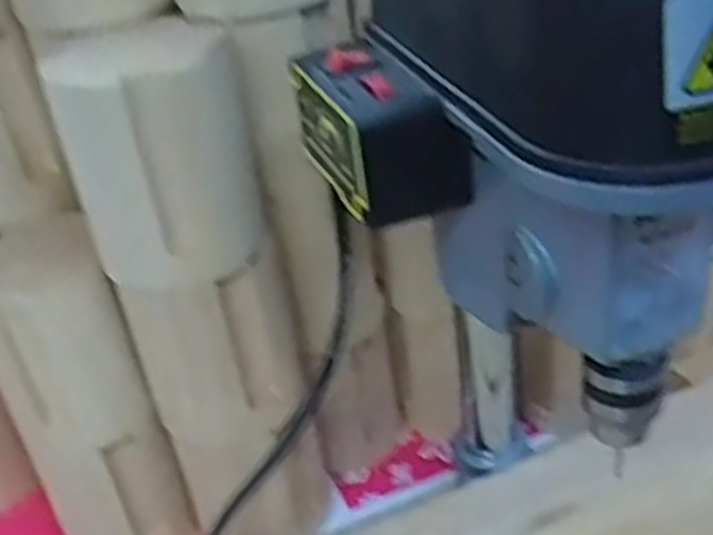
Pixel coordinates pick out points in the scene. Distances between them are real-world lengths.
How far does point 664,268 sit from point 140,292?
0.240 metres

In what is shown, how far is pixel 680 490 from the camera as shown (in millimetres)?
486

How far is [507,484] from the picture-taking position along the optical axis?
1.728 ft

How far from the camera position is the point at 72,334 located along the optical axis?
0.453 m

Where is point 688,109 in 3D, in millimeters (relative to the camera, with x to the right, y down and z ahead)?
(90, -43, 252)

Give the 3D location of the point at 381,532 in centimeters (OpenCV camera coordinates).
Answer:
(1.4, 14.4, 50.7)

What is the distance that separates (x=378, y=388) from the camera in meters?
0.574

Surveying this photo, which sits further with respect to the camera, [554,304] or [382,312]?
[382,312]

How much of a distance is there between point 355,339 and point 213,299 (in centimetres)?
12.1

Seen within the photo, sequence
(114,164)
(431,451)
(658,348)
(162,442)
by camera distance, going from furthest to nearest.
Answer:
(431,451) > (162,442) > (114,164) > (658,348)

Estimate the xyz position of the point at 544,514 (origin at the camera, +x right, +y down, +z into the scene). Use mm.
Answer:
(102, 133, 499)

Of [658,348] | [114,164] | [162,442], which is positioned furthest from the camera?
[162,442]

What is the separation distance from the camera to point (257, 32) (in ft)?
1.384

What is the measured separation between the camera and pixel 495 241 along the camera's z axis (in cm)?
34.6

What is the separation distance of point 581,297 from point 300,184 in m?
0.177

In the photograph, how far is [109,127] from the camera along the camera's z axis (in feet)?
1.268

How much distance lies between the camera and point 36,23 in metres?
0.449

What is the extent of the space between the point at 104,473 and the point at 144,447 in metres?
0.024

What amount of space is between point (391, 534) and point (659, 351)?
22.7cm

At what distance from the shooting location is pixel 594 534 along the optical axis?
1.544 ft

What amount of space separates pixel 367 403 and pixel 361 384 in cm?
1.9

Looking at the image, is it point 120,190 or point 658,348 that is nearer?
point 658,348

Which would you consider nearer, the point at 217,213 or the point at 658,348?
the point at 658,348
